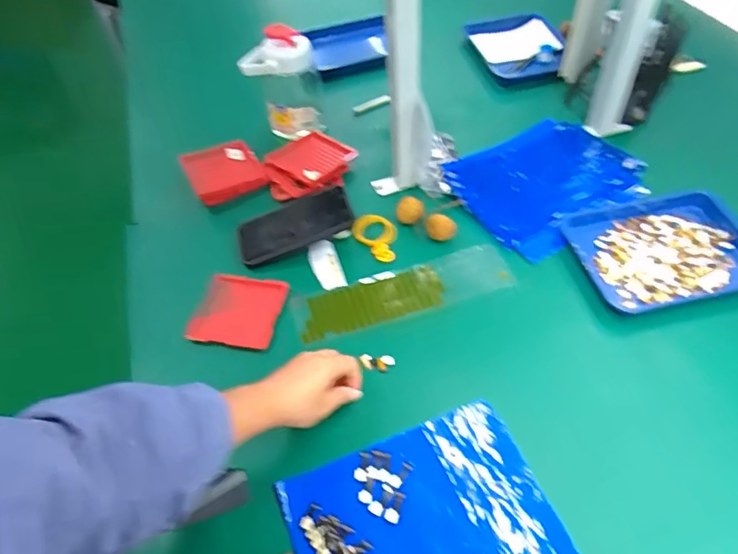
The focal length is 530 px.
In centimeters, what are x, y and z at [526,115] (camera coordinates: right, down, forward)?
(26.3, -27.0, 88.8)

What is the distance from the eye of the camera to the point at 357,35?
108.0cm

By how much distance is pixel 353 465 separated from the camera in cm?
52.0

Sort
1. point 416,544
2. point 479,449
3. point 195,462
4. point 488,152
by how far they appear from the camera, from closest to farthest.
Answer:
point 195,462
point 416,544
point 479,449
point 488,152

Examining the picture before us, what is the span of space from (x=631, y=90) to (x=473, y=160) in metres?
0.247

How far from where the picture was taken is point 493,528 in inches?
18.91

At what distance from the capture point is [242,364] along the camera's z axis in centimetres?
60.0

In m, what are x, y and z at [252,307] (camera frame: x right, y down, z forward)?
(-0.143, 0.038, 0.650)

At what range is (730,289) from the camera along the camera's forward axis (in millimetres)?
612

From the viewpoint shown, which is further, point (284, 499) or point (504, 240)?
point (504, 240)

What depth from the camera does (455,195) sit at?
0.732 meters

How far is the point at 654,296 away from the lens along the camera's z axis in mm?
621

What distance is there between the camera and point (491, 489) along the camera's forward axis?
503 mm

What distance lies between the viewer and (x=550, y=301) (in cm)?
64.8

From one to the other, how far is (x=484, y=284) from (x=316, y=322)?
21.7cm

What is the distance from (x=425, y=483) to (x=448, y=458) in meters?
0.034

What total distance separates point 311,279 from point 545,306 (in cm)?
29.1

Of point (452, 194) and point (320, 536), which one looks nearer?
point (320, 536)

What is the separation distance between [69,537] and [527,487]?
0.379m

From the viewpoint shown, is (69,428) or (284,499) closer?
(69,428)

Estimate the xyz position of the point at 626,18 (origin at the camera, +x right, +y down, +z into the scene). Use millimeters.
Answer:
(340, -341, 700)

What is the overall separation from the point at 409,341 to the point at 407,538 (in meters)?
0.212

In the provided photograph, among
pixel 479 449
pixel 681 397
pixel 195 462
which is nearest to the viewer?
pixel 195 462
